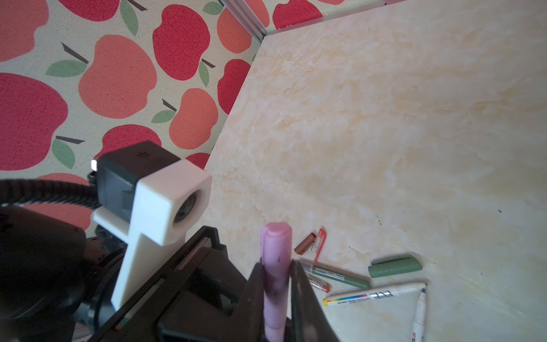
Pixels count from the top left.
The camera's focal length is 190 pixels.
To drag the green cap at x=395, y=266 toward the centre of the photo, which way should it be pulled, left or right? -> left
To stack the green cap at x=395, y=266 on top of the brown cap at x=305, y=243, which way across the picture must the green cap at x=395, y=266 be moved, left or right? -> left
